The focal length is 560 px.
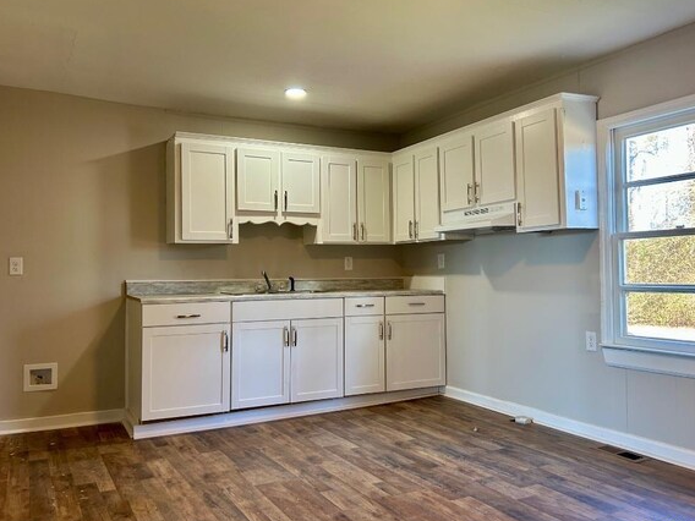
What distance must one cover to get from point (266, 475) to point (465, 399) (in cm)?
210

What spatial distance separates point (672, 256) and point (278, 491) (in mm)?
2470

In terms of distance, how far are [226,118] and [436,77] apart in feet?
5.81

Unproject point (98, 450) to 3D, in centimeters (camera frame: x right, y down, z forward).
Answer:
(-150, 115, 338)

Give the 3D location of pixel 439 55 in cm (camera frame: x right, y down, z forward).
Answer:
(55, -123, 338)

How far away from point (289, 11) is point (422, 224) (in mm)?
2189

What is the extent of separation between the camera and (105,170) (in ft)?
13.5

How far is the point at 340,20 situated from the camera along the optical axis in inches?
113

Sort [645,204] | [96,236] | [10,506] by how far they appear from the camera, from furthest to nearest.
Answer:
1. [96,236]
2. [645,204]
3. [10,506]

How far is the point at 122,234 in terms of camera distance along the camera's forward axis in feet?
13.7

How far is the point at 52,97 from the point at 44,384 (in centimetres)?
202

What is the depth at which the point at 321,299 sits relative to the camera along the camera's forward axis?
4.21 metres

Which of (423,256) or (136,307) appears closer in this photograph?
(136,307)

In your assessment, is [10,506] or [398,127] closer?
[10,506]

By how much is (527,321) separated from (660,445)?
1136 mm

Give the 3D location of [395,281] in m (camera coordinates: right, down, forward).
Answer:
(0.45, 0.20, 5.30)

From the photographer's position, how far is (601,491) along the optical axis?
269 cm

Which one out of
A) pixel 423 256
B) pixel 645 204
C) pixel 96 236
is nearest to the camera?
pixel 645 204

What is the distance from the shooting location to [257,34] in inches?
120

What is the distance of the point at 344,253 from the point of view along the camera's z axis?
5055 mm

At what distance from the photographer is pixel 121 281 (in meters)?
4.15

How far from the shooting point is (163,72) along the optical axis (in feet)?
11.7

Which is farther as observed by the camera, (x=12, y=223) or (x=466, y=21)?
(x=12, y=223)
